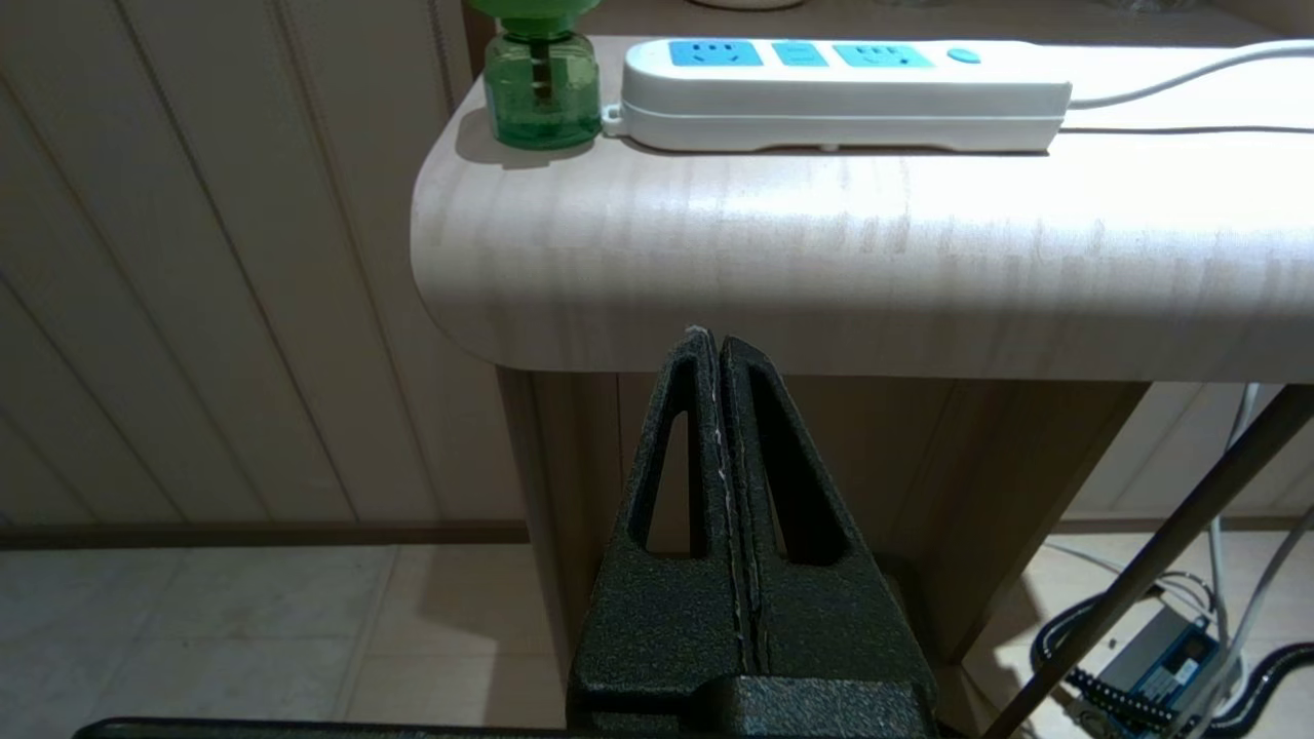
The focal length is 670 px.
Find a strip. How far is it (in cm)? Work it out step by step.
Position in the image: (843, 91)
Edge pixels: (621, 95), (1071, 95)
Size in the image = 1071 − 621 = 450 px
True size ≈ 16.8 cm
Distance = focal length × true size ÷ size in the image = 670 × 16.8 ÷ 450 = 25.0 cm
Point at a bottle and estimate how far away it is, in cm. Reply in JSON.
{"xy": [541, 91], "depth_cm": 25.0}
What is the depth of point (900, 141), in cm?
26.0
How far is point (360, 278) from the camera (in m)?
0.737
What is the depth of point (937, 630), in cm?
88.3
